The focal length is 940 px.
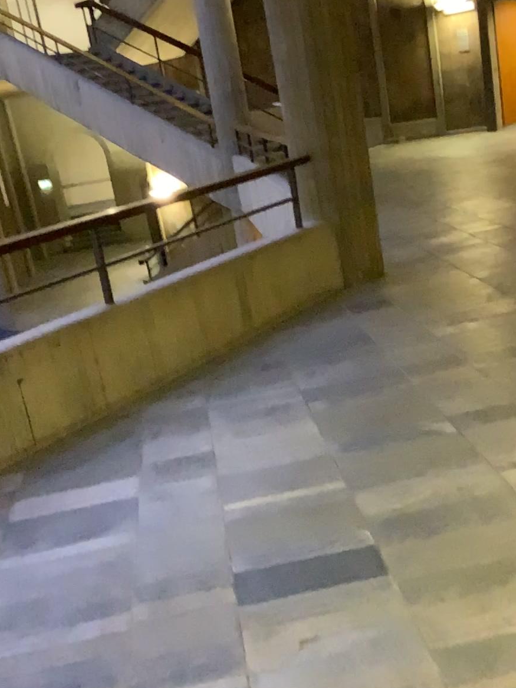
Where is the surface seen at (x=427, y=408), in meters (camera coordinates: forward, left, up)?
(3.85, -0.70, -0.27)

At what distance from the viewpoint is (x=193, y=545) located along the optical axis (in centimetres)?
308

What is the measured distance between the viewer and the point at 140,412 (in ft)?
14.8

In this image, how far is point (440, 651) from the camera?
2263 mm

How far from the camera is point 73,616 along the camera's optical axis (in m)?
2.75

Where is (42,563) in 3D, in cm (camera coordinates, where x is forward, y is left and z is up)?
(313, 72, -73)

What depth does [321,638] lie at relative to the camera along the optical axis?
2.42 metres

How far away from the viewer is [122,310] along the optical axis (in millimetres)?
4734

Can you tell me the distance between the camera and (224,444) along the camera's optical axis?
154 inches

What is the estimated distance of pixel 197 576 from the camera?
9.41 feet

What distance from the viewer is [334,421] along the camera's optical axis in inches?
154

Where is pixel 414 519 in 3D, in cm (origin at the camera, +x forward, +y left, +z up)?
(296, -50, -56)
